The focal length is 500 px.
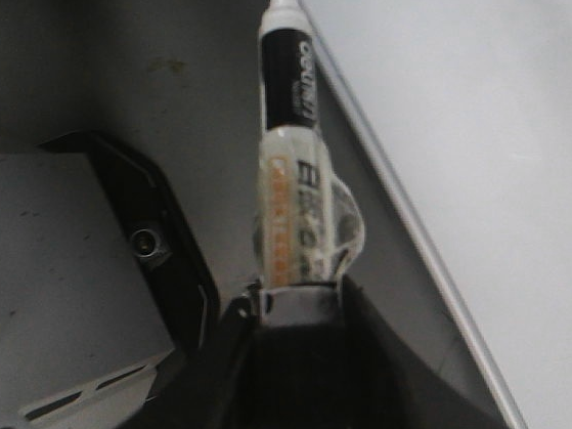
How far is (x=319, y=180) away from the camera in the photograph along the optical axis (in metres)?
0.124

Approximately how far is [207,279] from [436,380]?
974 millimetres

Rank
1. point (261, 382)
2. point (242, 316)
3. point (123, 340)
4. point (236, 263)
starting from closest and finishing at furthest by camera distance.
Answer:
1. point (261, 382)
2. point (242, 316)
3. point (123, 340)
4. point (236, 263)

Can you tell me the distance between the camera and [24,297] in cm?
59.0

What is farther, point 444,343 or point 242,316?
point 444,343

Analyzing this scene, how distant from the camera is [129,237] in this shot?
2.883 feet

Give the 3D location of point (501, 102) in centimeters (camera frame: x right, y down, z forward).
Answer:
(14.2, -7.4, 33.1)

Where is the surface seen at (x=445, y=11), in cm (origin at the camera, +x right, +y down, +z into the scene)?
(10.8, -13.7, 33.8)

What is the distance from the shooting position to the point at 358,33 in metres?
0.398

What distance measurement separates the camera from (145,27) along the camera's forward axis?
1.113 metres

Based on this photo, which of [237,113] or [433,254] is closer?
[433,254]

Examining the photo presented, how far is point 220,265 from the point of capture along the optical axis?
1073 millimetres

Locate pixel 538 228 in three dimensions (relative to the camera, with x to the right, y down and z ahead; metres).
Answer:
(0.171, 0.010, 0.342)

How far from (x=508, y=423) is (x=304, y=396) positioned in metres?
0.386

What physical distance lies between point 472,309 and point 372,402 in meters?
0.365

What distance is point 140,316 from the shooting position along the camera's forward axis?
0.793 m

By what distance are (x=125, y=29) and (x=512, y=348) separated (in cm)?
102.7

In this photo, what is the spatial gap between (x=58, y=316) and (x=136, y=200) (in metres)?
0.356

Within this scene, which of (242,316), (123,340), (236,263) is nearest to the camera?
(242,316)

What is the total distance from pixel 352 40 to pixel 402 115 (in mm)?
74

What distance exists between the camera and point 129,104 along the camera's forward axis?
3.598 ft

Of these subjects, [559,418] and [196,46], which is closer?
[559,418]

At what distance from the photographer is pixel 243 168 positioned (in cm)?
109.8
